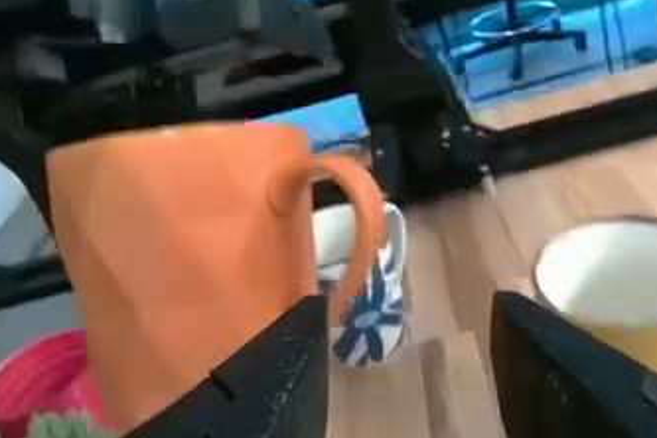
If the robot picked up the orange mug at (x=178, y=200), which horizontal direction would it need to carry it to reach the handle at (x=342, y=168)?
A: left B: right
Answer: B
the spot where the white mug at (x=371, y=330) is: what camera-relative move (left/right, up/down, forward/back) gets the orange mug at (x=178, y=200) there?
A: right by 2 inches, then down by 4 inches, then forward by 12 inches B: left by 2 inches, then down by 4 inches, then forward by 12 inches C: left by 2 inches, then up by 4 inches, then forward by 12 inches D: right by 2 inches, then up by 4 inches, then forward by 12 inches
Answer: A
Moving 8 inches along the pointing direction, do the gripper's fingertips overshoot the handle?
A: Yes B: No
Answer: A
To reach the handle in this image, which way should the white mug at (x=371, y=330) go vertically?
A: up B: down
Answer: A
